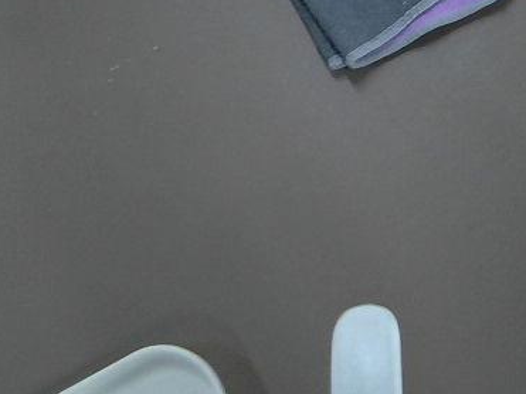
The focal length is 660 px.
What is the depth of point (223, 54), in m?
0.392
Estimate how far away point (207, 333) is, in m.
0.346
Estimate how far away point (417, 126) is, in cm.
35.9
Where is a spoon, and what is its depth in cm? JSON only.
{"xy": [367, 366], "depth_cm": 15.6}
